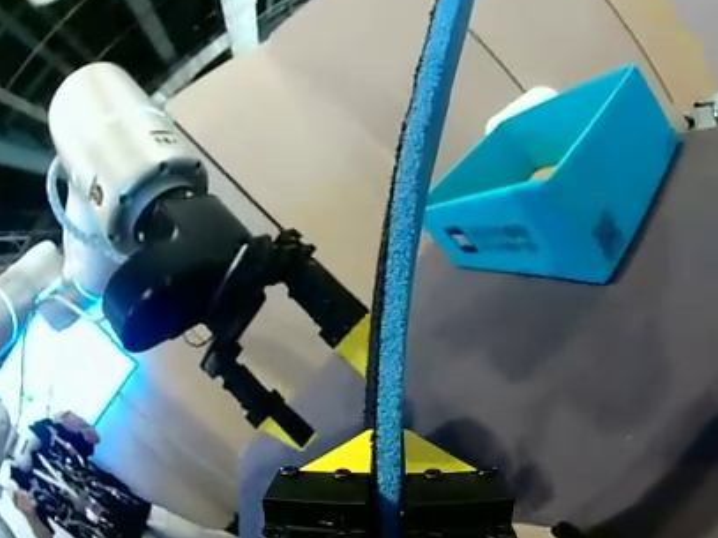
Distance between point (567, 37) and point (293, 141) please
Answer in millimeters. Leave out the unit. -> 1544
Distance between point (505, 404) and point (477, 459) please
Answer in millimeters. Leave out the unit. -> 65
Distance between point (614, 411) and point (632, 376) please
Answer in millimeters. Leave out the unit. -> 36
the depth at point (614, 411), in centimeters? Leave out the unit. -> 23.2
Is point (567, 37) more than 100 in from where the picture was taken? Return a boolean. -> False
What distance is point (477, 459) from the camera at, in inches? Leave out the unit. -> 12.3
